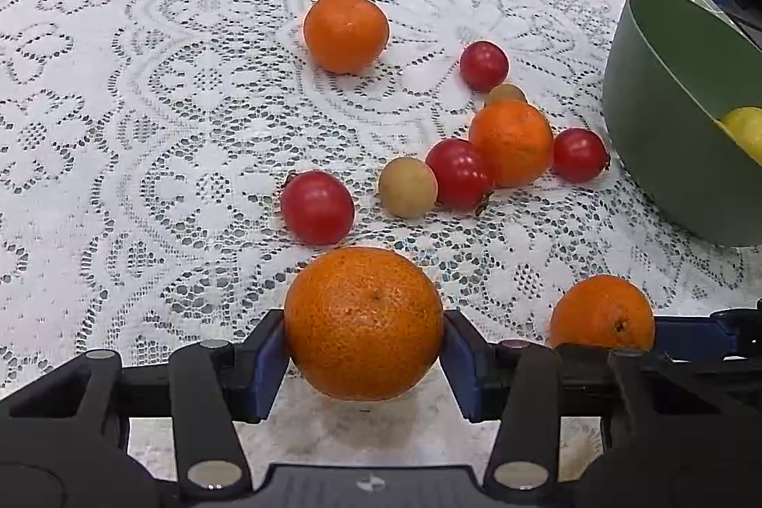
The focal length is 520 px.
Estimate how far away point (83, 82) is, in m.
0.242
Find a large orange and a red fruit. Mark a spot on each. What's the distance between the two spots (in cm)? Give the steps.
Large orange: at (365, 317), depth ≈ 12.8 cm
Red fruit: at (318, 209), depth ≈ 20.4 cm
Difference in the image plane ≈ 3.2 cm
Depth difference = 20.4 - 12.8 = 7.6 cm
Total distance = √(difference in the image plane² + depth difference²) = √(3.2² + 7.6²) = 8.2 cm
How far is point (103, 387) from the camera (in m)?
0.081
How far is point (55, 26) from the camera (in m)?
0.264
